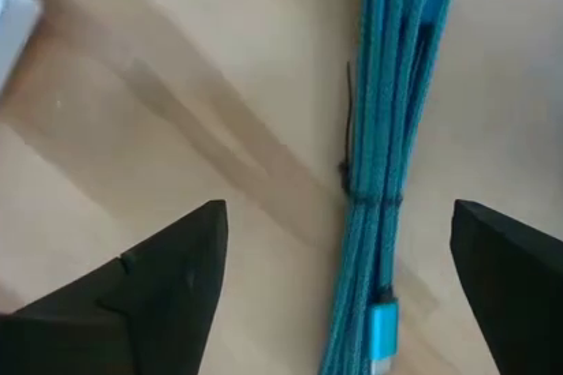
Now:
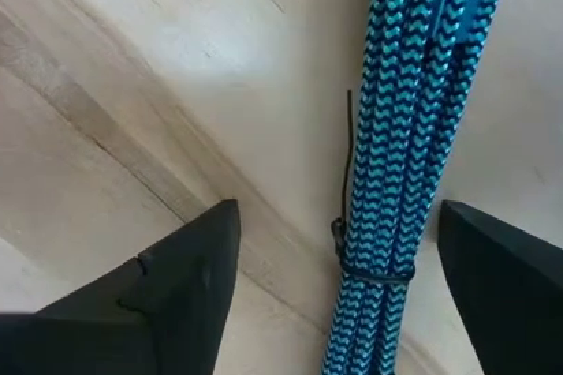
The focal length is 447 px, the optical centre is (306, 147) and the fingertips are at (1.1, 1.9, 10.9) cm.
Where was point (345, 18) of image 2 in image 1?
[342, 10]
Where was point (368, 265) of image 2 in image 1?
[366, 195]
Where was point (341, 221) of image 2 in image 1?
[345, 163]
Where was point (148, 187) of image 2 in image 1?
[195, 146]
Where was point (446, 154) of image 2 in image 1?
[420, 108]
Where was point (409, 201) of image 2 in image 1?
[393, 138]
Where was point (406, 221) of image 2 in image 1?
[394, 158]
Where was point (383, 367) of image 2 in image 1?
[382, 278]
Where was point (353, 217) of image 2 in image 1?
[354, 159]
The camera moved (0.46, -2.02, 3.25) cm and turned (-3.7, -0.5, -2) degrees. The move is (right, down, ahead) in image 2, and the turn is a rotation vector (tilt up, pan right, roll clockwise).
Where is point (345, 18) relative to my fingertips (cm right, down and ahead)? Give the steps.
Match in image 1: (342, 10)
Lens distortion: small
With the camera's turn undone = (342, 10) rotated by (3.7, 0.5, 2) degrees = (352, -21)
Disparity in y = -21 − 18 = -39 px
Pixels from centre = -21 − 147 = -168 px
Depth = (focal length × move down − pixels from centre × move ahead) / disparity = (447 × (-2.02) − (-168) × 3.25) / (-39) = (-902.94 − (-546)) / (-39) = -356.94 / (-39) = 9.2 cm
Right of the camera = (x − centre x) × depth / focal length = (345 − 306) × 9.2 / 447 = 0.8 cm
Down from the camera = (y − centre y) × depth / focal length = (18 − 147) × 9.2 / 447 = -2.7 cm
From the fingertips = (right, down, depth) − fingertips = (0.8, -2.7, 9.2) − (1.1, 1.9, 10.9) = (-0.3, -4.6, -1.7) cm
Between the fingers? no
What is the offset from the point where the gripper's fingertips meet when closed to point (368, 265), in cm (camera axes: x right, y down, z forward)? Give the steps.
Match in image 1: (366, 195)
Lens distortion: small
With the camera's turn undone = (366, 195) rotated by (3.7, 0.5, 2) degrees = (368, 168)
Disparity in y = 168 − 265 = -97 px
Pixels from centre = 168 − 147 = 21 px
Depth = (focal length × move down − pixels from centre × move ahead) / disparity = (447 × (-2.02) − 21 × 3.25) / (-97) = (-902.94 − 68.25) / (-97) = -971.19 / (-97) = 10.0 cm
Right of the camera = (x − centre x) × depth / focal length = (368 − 306) × 10.0 / 447 = 1.4 cm
Down from the camera = (y − centre y) × depth / focal length = (265 − 147) × 10.0 / 447 = 2.6 cm
From the fingertips = (right, down, depth) − fingertips = (1.4, 2.6, 10.0) − (1.1, 1.9, 10.9) = (0.3, 0.7, -0.9) cm
Between the fingers? yes
